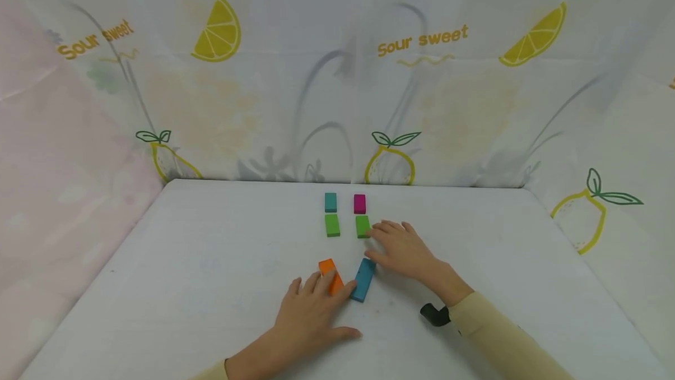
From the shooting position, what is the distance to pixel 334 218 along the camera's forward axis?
0.607 metres

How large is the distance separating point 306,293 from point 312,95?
422 millimetres

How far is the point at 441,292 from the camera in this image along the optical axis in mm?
384

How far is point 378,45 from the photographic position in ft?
1.572

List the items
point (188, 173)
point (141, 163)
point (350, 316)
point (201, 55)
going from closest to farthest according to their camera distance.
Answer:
point (350, 316) < point (201, 55) < point (141, 163) < point (188, 173)

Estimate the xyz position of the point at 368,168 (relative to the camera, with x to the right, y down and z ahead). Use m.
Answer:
(0.082, -0.062, 0.686)

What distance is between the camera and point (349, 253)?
54.5cm

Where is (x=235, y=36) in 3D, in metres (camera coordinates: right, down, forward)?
(-0.181, -0.304, 0.482)

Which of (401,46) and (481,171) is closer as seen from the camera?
(401,46)

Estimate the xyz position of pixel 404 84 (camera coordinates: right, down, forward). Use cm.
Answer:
(13.7, -23.8, 53.3)

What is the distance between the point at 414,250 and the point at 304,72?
0.419 metres

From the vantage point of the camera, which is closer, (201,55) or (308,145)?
(201,55)

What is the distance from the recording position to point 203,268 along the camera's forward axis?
0.520 meters

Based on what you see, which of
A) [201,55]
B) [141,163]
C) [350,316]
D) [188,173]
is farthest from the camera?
[188,173]

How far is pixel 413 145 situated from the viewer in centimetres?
62.9

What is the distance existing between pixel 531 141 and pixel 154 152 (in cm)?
91.8

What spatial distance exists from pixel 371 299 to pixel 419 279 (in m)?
0.112

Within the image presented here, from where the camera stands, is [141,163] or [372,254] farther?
[141,163]

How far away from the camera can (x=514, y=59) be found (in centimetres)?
47.9

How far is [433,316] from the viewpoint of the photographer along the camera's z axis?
41.7 centimetres

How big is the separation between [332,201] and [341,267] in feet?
0.625

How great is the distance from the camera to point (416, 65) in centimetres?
50.6

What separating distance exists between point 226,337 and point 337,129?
49.0cm
